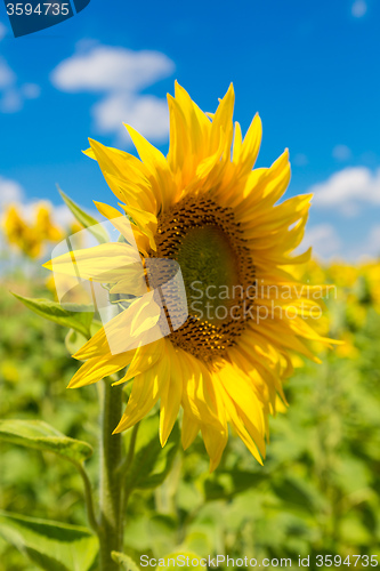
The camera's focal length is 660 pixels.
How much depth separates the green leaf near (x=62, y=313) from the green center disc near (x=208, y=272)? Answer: approx. 7.3 cm
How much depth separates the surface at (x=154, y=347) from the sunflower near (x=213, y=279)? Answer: approx. 7.0 cm
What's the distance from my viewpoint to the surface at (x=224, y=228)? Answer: approx. 40.9 cm
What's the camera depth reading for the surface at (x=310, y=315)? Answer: approx. 40.1 cm
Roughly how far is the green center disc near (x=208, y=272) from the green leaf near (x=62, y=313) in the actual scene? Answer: approx. 10.5 cm
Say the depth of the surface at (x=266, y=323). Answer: approx. 40.7 cm
